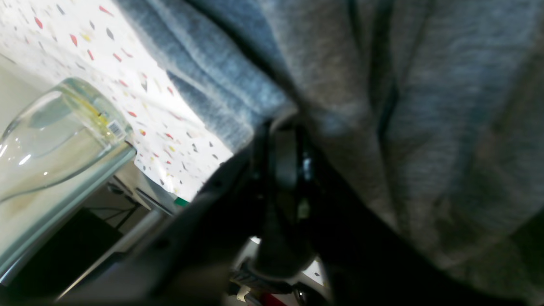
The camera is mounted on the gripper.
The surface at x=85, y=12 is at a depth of 199 millimeters.
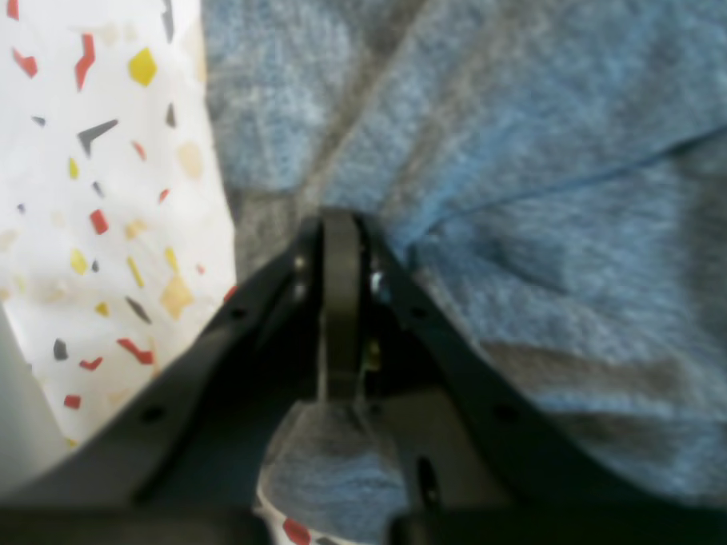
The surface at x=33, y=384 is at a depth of 222 millimeters.
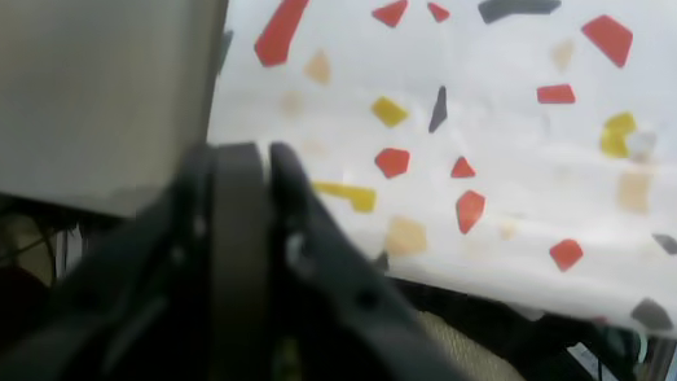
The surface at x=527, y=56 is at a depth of 201 millimeters.
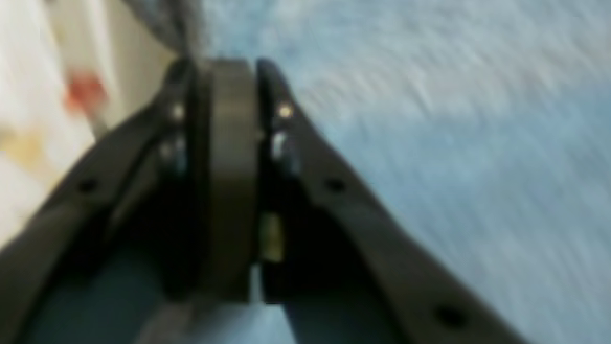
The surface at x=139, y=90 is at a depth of 157 millimeters.
